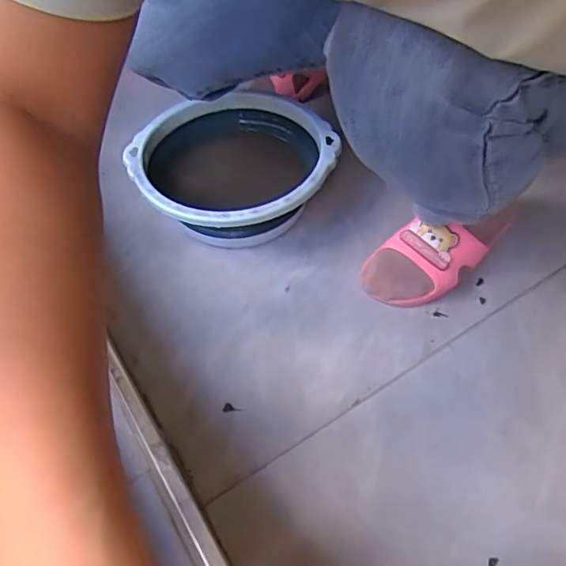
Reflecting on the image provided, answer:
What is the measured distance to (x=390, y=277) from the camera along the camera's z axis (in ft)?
1.952

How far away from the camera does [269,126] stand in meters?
0.699

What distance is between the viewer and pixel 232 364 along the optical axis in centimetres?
56.7

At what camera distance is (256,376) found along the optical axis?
556 millimetres

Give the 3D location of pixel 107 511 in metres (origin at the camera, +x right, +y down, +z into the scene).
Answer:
(-0.052, 0.068, 0.161)

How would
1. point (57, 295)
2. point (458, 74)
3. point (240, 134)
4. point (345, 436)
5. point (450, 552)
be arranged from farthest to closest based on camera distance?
1. point (240, 134)
2. point (345, 436)
3. point (450, 552)
4. point (458, 74)
5. point (57, 295)

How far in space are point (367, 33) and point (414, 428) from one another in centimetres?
35.9

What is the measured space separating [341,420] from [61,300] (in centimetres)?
37.8

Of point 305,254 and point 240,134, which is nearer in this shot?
point 305,254

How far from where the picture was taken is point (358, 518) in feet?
1.547

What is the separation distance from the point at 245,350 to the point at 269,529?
18.1 cm

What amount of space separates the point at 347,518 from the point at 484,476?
5.08 inches

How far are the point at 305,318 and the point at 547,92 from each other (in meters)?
0.347

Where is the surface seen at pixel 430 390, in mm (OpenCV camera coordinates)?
(146, 107, 536)

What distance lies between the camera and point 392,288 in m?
0.590

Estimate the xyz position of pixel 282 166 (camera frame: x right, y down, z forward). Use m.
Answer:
(-0.001, -0.159, 0.738)

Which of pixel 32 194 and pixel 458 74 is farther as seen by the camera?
pixel 458 74

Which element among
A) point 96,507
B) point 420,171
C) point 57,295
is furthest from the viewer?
point 420,171

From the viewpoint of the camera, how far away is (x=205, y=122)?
729mm

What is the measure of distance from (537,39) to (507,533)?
392 millimetres

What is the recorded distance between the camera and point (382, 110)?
31.0 centimetres

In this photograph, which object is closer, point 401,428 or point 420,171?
point 420,171

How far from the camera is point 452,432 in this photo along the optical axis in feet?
1.668
